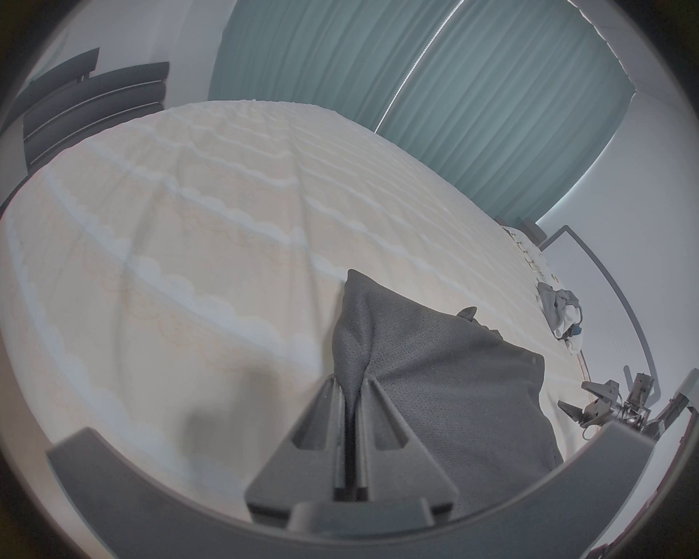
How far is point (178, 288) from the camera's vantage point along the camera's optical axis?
87 mm

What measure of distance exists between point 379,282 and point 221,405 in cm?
14.7

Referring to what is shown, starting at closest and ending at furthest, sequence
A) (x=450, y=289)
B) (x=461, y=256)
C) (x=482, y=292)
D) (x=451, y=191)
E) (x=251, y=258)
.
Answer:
(x=251, y=258), (x=450, y=289), (x=482, y=292), (x=461, y=256), (x=451, y=191)

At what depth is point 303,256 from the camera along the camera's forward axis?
14.3 centimetres

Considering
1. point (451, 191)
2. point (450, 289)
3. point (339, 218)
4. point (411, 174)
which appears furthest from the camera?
point (451, 191)

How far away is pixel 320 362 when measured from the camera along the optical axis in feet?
0.34

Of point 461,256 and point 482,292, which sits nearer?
point 482,292

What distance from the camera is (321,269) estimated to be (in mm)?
148

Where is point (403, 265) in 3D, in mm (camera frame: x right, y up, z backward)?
(60, 15, -203)

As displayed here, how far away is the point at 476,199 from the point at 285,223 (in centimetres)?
184.5

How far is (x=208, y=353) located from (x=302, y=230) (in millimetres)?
118

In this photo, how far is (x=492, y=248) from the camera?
1.690 feet

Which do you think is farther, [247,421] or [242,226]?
[242,226]

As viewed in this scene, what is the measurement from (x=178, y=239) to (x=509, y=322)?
448mm

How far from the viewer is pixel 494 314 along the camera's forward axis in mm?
253

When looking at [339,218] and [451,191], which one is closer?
[339,218]

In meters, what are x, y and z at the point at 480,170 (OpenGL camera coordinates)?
(1.083, 0.899, -1.221)

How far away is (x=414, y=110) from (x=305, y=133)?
4.181ft

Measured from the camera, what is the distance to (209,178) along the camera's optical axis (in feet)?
0.48

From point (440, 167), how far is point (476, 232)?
113.8 centimetres

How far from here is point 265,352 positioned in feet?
0.31

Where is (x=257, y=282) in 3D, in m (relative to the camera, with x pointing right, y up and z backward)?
(-0.059, -0.002, -0.115)

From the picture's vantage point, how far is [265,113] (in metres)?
0.36
